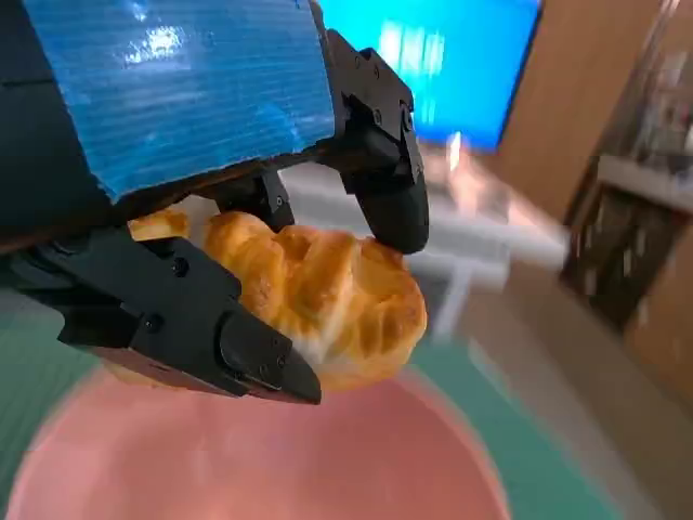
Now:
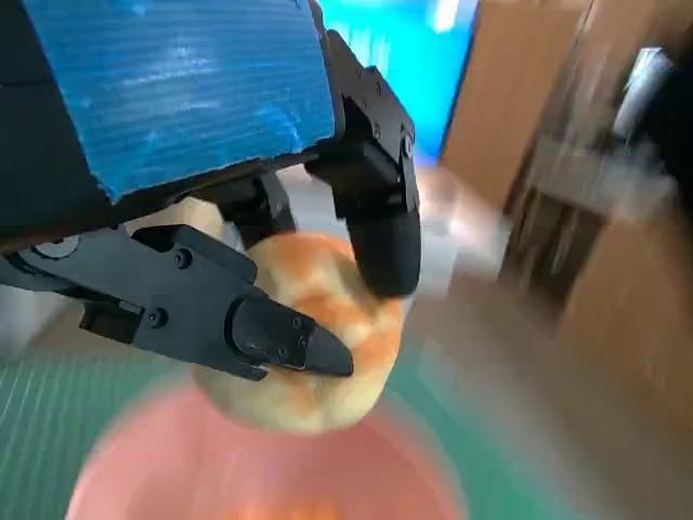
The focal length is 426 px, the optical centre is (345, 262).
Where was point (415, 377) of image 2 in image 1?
[462, 361]
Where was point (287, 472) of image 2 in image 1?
[306, 438]
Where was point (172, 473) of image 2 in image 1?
[176, 422]
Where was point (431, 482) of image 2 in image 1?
[475, 458]
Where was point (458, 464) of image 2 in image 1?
[509, 457]
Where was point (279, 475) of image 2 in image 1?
[298, 440]
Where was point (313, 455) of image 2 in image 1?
[337, 421]
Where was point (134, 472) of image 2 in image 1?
[129, 411]
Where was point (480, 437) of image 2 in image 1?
[535, 431]
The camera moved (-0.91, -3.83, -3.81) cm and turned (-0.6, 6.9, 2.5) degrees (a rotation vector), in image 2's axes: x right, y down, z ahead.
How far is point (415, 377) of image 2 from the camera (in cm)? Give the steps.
In image 1: (462, 361)
Lens distortion: small
Without the rotation = (462, 361) rotated by (0.6, -6.9, -2.5) degrees = (412, 350)
Shift in y = 350 - 377 = -27 px
Pixels from centre = 350 - 262 = 88 px
Depth = (focal length * move down - pixels from centre * move ahead) / shift = (426 * (-3.83) - 88 * (-3.81)) / (-27) = (-1631.58 - (-335.28)) / (-27) = -1296.3 / (-27) = 48.0 cm
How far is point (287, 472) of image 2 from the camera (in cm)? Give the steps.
In image 1: (306, 438)
Lens distortion: small
Without the rotation = (306, 438) rotated by (0.6, -6.9, -2.5) degrees = (262, 438)
Shift in y = 438 - 472 = -34 px
Pixels from centre = 438 - 262 = 176 px
Depth = (focal length * move down - pixels from centre * move ahead) / shift = (426 * (-3.83) - 176 * (-3.81)) / (-34) = (-1631.58 - (-670.56)) / (-34) = -961.02 / (-34) = 28.3 cm
